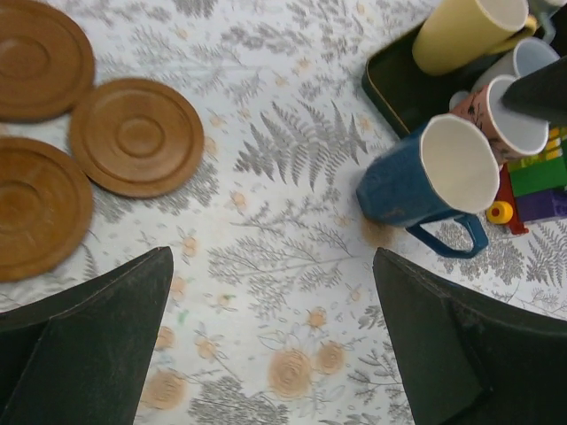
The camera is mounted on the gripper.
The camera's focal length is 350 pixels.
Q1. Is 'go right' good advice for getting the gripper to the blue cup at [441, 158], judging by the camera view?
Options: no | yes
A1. yes

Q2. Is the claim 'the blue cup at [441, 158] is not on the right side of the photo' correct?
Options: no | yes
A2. no

